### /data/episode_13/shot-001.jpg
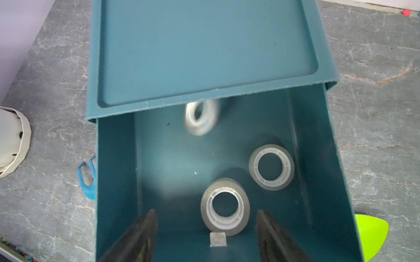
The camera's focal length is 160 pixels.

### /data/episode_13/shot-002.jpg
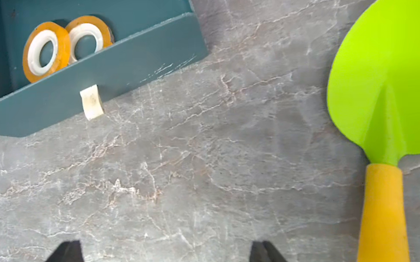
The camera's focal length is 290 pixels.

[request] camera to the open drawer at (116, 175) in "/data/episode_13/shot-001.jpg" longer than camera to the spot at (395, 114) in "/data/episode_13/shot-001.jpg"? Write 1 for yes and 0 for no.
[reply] 0
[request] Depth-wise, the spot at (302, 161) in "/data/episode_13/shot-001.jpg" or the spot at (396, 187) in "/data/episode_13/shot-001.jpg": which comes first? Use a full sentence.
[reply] Weighing the spot at (302, 161) in "/data/episode_13/shot-001.jpg" against the spot at (396, 187) in "/data/episode_13/shot-001.jpg" for camera distance, the nearer is the spot at (302, 161) in "/data/episode_13/shot-001.jpg".
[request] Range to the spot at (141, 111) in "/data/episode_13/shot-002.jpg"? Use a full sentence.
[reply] The spot at (141, 111) in "/data/episode_13/shot-002.jpg" lies at roughly 9.1 inches from the camera.
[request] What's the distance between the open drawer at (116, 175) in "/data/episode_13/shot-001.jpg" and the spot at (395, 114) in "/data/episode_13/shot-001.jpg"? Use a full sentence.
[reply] distance from the open drawer at (116, 175) in "/data/episode_13/shot-001.jpg" to the spot at (395, 114) in "/data/episode_13/shot-001.jpg" is roughly 18.4 inches
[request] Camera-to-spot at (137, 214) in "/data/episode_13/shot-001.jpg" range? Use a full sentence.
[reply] The spot at (137, 214) in "/data/episode_13/shot-001.jpg" is at a depth of 6.7 inches.
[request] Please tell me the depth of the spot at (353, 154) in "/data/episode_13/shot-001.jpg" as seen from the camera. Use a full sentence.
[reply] Seen from the camera, the spot at (353, 154) in "/data/episode_13/shot-001.jpg" lies at a depth of 12.2 inches.
